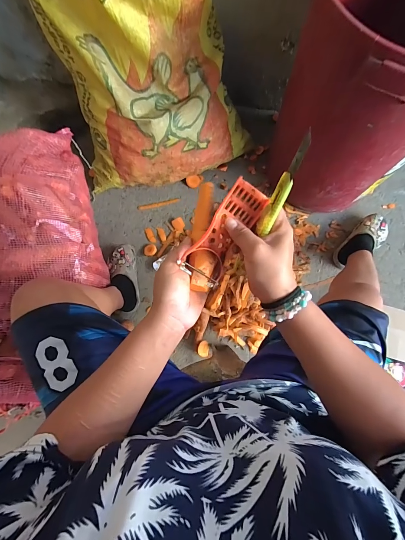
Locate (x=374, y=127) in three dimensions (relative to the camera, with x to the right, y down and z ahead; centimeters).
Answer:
(35.6, -29.5, 54.7)

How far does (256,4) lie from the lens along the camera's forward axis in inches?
29.43

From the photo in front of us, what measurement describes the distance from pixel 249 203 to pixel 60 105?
3.977 ft

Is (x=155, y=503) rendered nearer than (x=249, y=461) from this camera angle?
Yes

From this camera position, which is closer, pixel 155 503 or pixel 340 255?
pixel 155 503

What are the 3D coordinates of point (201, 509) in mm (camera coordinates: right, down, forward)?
(-1, 158, 174)

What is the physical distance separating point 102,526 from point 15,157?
0.793 m

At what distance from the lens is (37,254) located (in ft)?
2.096

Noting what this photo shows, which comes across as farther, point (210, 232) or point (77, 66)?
point (77, 66)

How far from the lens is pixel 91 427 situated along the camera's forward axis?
0.265 metres

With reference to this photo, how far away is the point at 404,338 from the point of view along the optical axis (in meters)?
0.760

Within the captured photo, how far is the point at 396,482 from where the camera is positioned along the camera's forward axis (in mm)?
220

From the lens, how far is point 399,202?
95.3 centimetres

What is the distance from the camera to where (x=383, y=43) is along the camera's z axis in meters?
0.417

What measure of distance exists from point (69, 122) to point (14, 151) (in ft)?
2.028

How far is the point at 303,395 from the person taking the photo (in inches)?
15.20

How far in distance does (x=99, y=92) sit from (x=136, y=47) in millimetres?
154

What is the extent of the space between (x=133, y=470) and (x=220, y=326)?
65.3 cm

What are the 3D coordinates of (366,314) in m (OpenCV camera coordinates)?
(0.291, 0.079, 0.469)

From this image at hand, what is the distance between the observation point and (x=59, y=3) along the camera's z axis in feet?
1.977

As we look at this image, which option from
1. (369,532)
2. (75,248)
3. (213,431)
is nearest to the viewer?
(369,532)

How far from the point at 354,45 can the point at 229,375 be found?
0.638 m

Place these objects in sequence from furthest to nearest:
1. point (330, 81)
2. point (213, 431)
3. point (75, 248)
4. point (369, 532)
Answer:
point (75, 248) > point (330, 81) > point (213, 431) > point (369, 532)
